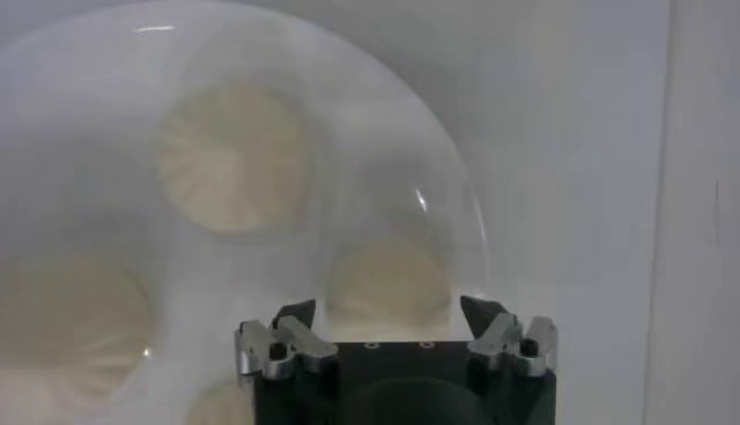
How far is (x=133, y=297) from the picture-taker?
20.6cm

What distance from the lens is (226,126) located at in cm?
21.4

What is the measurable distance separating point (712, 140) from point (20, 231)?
526mm

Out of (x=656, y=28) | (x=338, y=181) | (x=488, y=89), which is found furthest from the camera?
(x=656, y=28)

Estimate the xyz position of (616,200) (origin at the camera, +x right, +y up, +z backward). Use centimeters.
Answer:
(20.7, 1.6, -32.0)

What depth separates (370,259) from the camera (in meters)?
0.247

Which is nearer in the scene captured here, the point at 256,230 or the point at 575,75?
the point at 256,230

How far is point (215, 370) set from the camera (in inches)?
8.70

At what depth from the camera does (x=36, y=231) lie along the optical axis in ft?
0.621

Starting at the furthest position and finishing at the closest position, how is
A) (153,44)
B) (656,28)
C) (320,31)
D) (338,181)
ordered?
(656,28)
(338,181)
(320,31)
(153,44)

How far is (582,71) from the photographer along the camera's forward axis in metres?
0.303

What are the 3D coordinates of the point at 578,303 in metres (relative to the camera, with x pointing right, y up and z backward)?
(0.169, -0.069, -0.311)

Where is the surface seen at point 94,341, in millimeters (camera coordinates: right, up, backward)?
(-149, -65, -201)

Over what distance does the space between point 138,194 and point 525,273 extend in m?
0.265

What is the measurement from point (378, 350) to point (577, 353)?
9.05 inches

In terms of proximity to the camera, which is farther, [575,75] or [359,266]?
[575,75]

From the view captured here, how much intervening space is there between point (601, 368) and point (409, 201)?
234mm

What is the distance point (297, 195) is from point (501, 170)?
0.495 ft

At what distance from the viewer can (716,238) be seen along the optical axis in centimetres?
36.0

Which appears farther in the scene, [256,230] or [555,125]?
[555,125]

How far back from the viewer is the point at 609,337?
1.063 feet

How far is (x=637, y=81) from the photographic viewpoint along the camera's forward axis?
0.322 m

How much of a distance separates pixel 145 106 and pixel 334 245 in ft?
0.421
